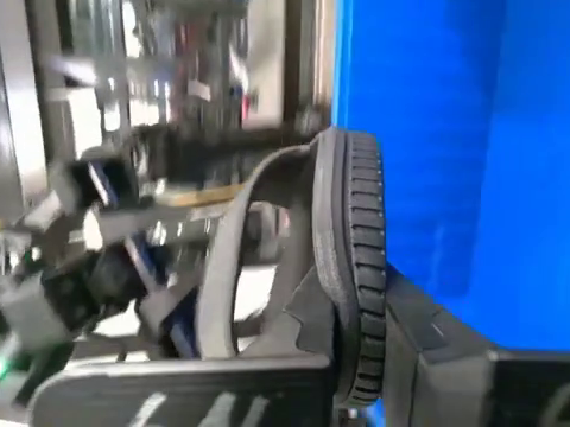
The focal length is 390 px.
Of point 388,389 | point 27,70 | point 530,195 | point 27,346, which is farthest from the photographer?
point 27,70

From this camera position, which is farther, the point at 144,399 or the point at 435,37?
the point at 435,37

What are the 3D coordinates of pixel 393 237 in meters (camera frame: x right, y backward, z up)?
(0.132, -0.458, -0.029)

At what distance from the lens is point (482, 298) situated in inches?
18.29

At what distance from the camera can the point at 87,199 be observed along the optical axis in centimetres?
29.3

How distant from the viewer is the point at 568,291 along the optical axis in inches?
13.81

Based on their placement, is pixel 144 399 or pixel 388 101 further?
pixel 388 101

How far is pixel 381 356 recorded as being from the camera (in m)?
0.076

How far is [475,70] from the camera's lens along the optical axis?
17.26 inches

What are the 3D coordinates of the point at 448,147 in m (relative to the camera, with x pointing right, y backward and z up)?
(0.198, -0.451, 0.080)

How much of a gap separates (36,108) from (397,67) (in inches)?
129.97

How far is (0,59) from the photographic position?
9.477ft

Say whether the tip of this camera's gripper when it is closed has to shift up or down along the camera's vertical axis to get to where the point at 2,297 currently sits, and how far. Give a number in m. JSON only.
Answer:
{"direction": "down", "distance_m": 0.041}

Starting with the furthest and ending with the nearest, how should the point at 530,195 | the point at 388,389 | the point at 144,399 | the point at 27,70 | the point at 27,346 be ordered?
1. the point at 27,70
2. the point at 530,195
3. the point at 27,346
4. the point at 388,389
5. the point at 144,399

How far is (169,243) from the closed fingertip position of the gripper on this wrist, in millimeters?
222

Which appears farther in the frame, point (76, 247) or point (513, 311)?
point (513, 311)

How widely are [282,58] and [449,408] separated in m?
0.991

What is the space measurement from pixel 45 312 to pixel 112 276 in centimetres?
5.0

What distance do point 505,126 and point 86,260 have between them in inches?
17.38

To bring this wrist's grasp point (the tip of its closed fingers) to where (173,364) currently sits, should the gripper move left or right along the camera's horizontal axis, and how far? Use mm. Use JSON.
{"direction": "left", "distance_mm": 31}

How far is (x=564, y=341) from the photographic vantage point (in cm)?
35.6

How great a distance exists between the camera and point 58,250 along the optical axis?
0.963ft

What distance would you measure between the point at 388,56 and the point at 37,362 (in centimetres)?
42.7

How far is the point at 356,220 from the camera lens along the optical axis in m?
0.099

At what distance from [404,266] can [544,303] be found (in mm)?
155

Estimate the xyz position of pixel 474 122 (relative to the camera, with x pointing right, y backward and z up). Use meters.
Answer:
(0.231, -0.450, 0.111)

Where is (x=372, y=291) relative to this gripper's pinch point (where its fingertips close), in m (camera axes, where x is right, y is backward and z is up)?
(-0.001, 0.025, 0.002)
